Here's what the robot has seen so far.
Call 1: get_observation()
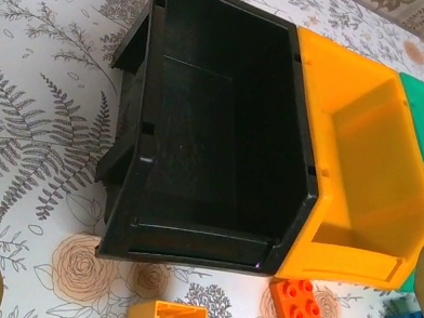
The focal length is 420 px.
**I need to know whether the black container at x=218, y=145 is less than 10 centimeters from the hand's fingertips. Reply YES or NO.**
NO

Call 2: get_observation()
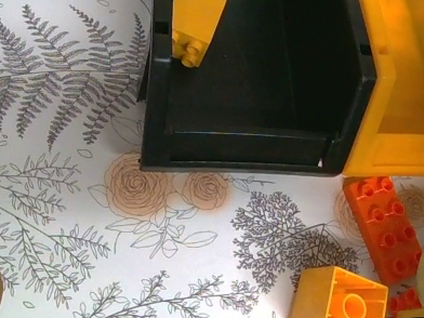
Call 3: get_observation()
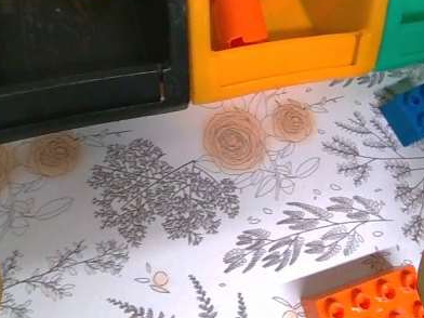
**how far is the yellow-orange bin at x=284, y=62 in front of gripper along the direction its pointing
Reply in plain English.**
16.0 centimeters ahead.

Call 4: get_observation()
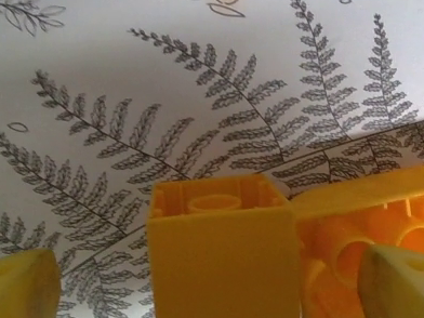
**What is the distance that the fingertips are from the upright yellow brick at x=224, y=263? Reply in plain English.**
Around 1.1 centimeters to the upright yellow brick at x=224, y=263.

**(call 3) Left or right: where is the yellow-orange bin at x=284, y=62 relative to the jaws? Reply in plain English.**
Should be right.

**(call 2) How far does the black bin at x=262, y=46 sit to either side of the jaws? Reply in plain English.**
That's 4.2 centimeters to the right.

